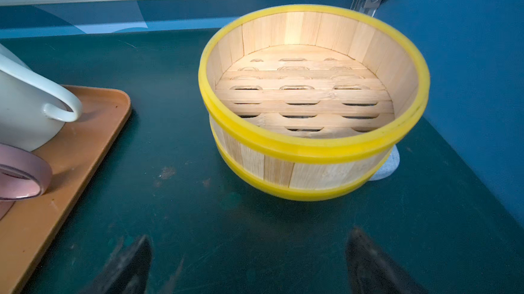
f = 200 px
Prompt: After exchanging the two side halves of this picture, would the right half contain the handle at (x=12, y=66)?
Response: Yes

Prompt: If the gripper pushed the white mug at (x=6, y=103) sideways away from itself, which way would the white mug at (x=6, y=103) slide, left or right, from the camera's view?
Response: Left

